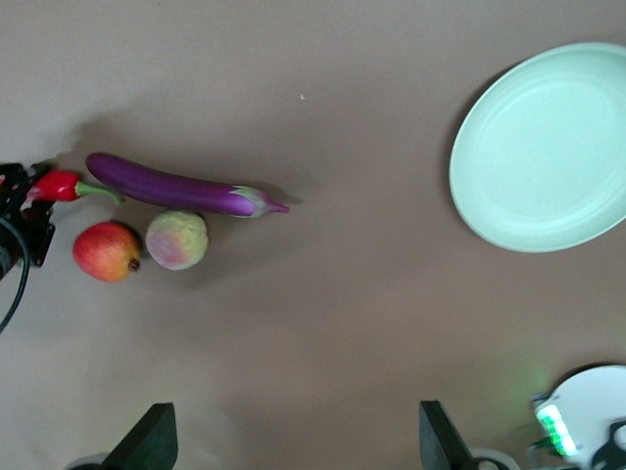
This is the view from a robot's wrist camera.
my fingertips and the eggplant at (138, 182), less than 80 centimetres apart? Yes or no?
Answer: Yes.
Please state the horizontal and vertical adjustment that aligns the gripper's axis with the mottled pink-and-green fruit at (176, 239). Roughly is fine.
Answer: Left 16 centimetres, then up 4 centimetres.
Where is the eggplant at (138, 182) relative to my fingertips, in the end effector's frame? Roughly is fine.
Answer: Left 21 centimetres, then up 11 centimetres, then forward 34 centimetres.
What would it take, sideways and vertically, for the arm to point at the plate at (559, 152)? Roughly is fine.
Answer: Right 27 centimetres, then up 14 centimetres.
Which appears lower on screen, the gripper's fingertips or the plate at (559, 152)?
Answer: The gripper's fingertips.
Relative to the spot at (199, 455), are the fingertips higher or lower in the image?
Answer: Higher.
